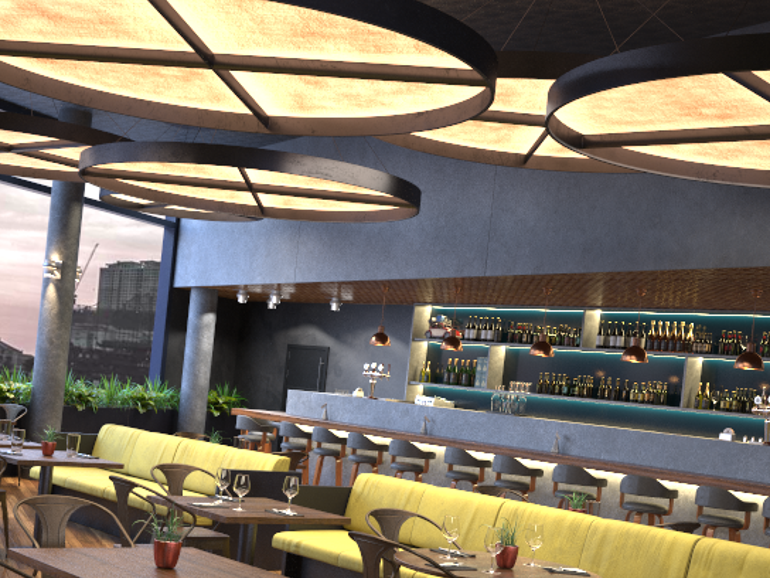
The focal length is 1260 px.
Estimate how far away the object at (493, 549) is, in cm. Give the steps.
Edges: (490, 526), (496, 570)
Physical span ≈ 20.9 cm
Apparent span = sqrt((496 - 490)^2 + (570 - 526)^2) = 44 px
Distance = focal length * physical span / apparent span = 1260 * 20.9 / 44 = 598.5 cm
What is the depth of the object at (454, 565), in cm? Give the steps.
Edges: (438, 564), (477, 567)
Physical span ≈ 18.4 cm
Apparent span = sqrt((477 - 438)^2 + (567 - 564)^2) = 39 px
Distance = focal length * physical span / apparent span = 1260 * 18.4 / 39 = 594.5 cm
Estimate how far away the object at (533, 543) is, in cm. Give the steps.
Edges: (534, 524), (534, 566)
Physical span ≈ 21.1 cm
Apparent span = 566 - 524 = 42 px
Distance = focal length * physical span / apparent span = 1260 * 21.1 / 42 = 633.0 cm
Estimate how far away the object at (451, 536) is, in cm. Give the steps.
Edges: (449, 515), (454, 557)
Physical span ≈ 20.8 cm
Apparent span = sqrt((454 - 449)^2 + (557 - 515)^2) = 42 px
Distance = focal length * physical span / apparent span = 1260 * 20.8 / 42 = 624.0 cm
